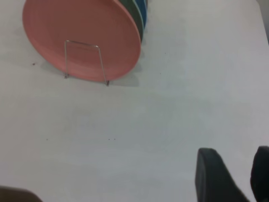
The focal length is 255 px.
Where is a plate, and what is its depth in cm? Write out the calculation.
Location: (93, 25)
Endpoints: (31, 42), (141, 42)
Size in pixels = 141 - 31 = 110 px
Actual size ≈ 19.9 cm
Distance = focal length * actual size / size in pixels = 255 * 19.9 / 110 = 46.1 cm
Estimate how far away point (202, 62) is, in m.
0.56
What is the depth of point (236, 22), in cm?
63.2
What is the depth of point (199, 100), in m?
0.51
